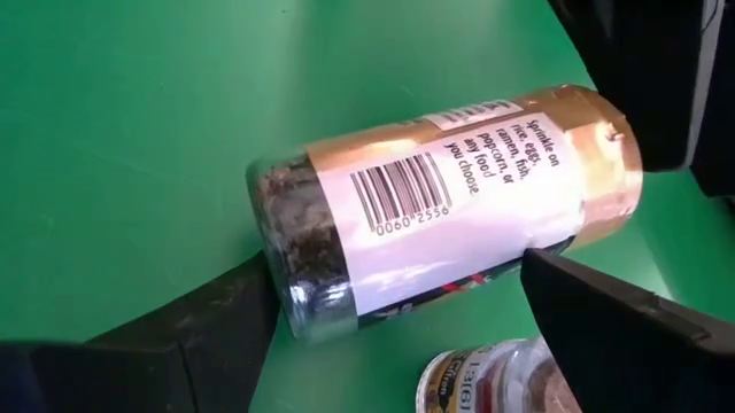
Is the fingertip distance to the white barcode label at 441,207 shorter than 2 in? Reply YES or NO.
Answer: YES
